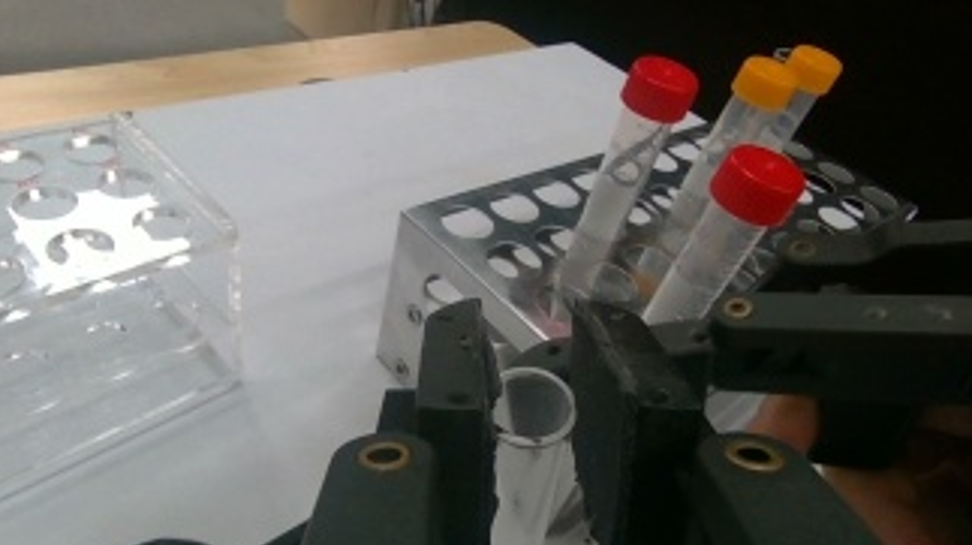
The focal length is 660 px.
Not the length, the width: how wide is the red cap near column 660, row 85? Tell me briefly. Close to 0.02 meters.
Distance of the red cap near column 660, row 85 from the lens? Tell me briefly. 0.19 meters.
